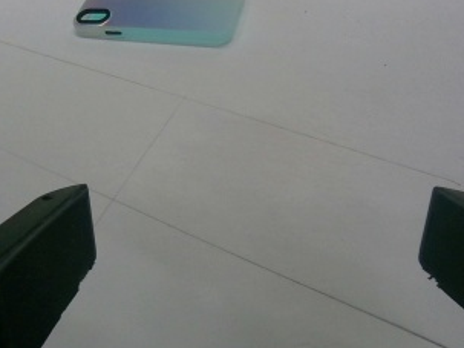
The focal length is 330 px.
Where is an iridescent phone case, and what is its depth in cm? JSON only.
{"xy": [190, 20], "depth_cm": 28.5}
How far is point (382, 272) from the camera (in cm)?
17.5
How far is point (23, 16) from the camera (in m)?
0.324
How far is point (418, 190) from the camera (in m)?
0.196
